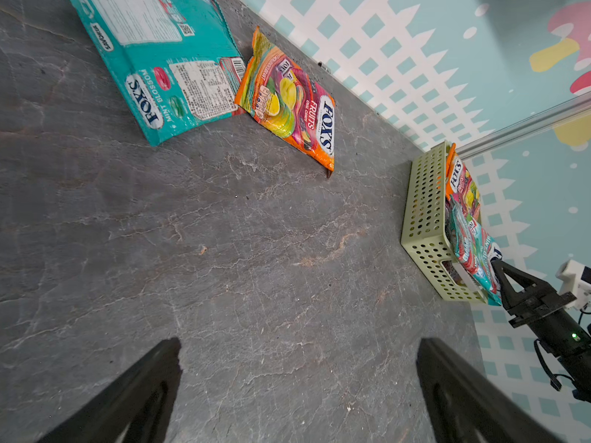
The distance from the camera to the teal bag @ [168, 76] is 21.7 cm.
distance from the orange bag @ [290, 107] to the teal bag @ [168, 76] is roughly 15.2 cm
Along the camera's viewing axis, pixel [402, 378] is 37.8 cm out.
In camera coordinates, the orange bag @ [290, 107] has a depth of 32.4 cm.
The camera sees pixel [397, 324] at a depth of 40.5 cm.
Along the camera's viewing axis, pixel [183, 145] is 23.7 cm out.
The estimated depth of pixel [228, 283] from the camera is 23.4 cm.
